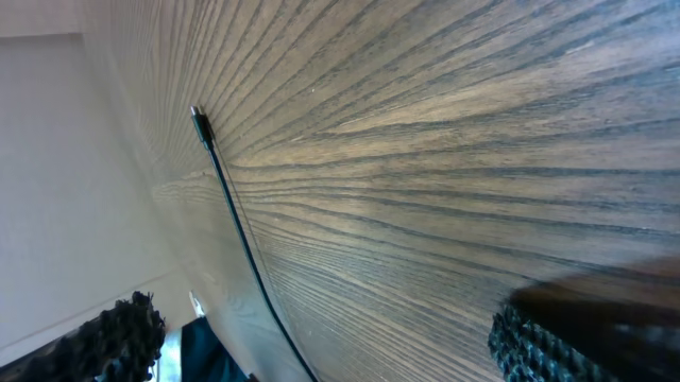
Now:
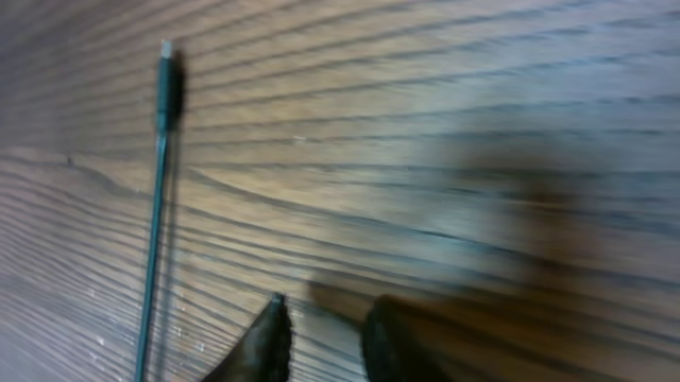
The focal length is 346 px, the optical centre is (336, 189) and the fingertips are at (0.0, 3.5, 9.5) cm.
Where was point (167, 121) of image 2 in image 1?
[207, 144]
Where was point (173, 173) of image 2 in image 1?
[224, 167]
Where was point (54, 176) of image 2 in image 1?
[204, 182]
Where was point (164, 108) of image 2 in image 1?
[202, 139]
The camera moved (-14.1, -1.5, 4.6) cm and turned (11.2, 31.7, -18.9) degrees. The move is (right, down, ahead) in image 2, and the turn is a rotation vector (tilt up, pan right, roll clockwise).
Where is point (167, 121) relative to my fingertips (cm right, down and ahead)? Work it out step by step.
Same point in image 1: (207, 144)
Lens distortion: small
Without the rotation = (207, 144) rotated by (-11.2, -31.7, 18.9) degrees = (-70, 108)
Disparity in x = -70 - 167 = -237 px
Pixels from centre = -70 - 336 = -406 px
Depth = (focal length × move right - pixels from centre × move ahead) / disparity = (346 × (-14.1) - (-406) × 4.6) / (-237) = (-4878.6 - (-1867.6)) / (-237) = -3011 / (-237) = 12.7 cm
Right of the camera = (x - centre x) × depth / focal length = (167 - 336) × 12.7 / 346 = -6.2 cm
Down from the camera = (y - centre y) × depth / focal length = (121 - 189) × 12.7 / 346 = -2.5 cm
From the fingertips = (right, down, depth) - fingertips = (-6.2, -2.5, 12.7) - (0.0, 3.5, 9.5) = (-6.2, -6.0, 3.2) cm
If I closed now, would that point be between the fingertips? no
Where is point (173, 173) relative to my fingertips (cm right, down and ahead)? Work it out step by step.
Same point in image 1: (224, 167)
Lens distortion: small
Without the rotation = (224, 167) rotated by (-11.2, -31.7, 18.9) degrees = (-55, 148)
Disparity in x = -55 - 173 = -228 px
Pixels from centre = -55 - 336 = -391 px
Depth = (focal length × move right - pixels from centre × move ahead) / disparity = (346 × (-14.1) - (-391) × 4.6) / (-228) = (-4878.6 - (-1798.6)) / (-228) = -3080 / (-228) = 13.5 cm
Right of the camera = (x - centre x) × depth / focal length = (173 - 336) × 13.5 / 346 = -6.4 cm
Down from the camera = (y - centre y) × depth / focal length = (173 - 189) × 13.5 / 346 = -0.6 cm
From the fingertips = (right, down, depth) - fingertips = (-6.4, -0.6, 13.5) - (0.0, 3.5, 9.5) = (-6.4, -4.1, 4.0) cm
If I closed now, would that point be between the fingertips? no
